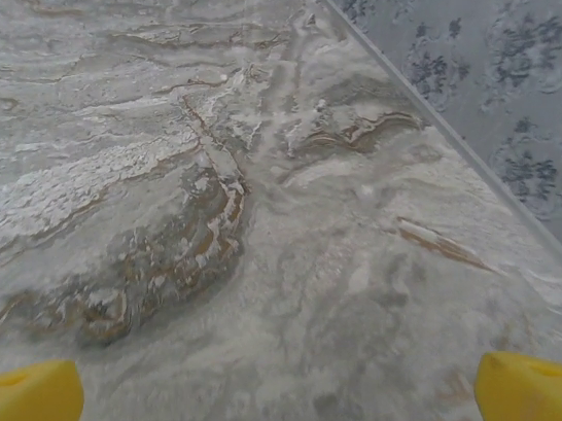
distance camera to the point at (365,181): 22.0 cm
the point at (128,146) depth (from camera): 21.2 cm
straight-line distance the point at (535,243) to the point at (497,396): 15.6 cm
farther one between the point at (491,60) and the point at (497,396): the point at (491,60)
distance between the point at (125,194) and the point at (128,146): 3.1 cm
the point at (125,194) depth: 19.5 cm
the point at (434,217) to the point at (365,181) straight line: 4.1 cm
